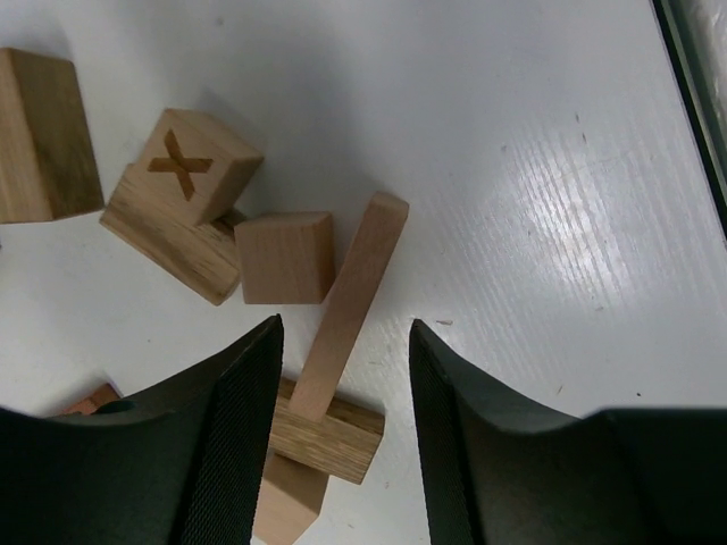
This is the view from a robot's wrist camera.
Measured from the gripper's fingertips, the closer of the thin long bar seen at 353,284 and the X-marked cube seen at 187,167 is the thin long bar.
In this shot, the vertical image direction of the X-marked cube seen at 187,167 with respect to the short block seen at 332,441 is up.
Measured against the X-marked cube seen at 187,167, the short block seen at 332,441 falls to the right in the image.
